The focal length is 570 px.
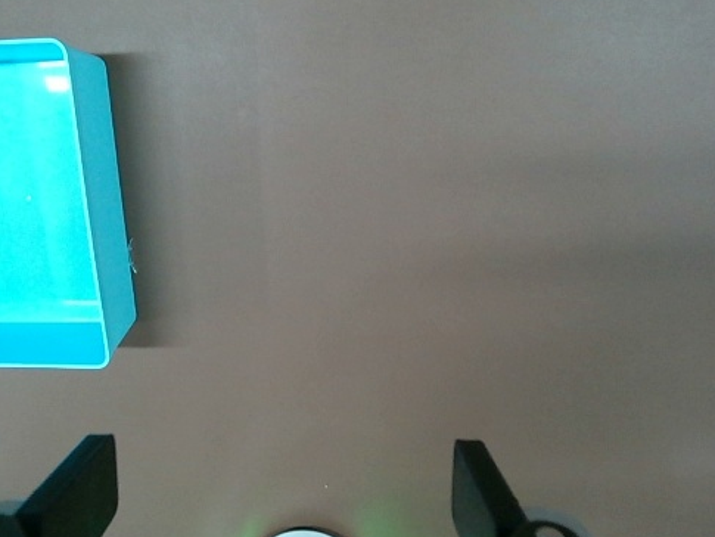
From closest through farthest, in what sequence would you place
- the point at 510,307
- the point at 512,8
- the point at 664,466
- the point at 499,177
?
the point at 512,8 → the point at 499,177 → the point at 510,307 → the point at 664,466

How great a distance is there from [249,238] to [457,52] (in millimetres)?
296

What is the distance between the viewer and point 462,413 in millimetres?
701

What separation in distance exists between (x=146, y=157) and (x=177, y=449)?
36.9 cm

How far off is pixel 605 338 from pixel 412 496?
1.003 feet

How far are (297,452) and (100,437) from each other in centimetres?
59.6

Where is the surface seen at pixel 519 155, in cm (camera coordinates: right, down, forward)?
(17.0, -11.9, 61.2)

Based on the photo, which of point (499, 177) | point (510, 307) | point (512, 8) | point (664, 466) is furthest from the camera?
point (664, 466)

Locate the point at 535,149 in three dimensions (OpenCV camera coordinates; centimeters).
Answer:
(18.7, -12.5, 61.0)

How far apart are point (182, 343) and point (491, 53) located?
18.62 inches

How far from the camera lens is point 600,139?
0.606m

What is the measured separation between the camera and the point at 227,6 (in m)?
0.569

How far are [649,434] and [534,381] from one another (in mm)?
157

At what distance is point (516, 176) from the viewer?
618mm

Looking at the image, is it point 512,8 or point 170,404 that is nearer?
point 512,8

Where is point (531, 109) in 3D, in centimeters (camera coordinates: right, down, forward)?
(17.9, -16.4, 59.8)

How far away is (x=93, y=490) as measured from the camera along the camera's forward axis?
13.5 cm

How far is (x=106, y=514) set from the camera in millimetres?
143

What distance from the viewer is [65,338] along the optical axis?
634 mm

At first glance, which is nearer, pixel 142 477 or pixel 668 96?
pixel 668 96

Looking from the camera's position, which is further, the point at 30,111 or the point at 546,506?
the point at 546,506

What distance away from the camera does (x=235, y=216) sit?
63.2 centimetres

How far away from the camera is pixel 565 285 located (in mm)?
653
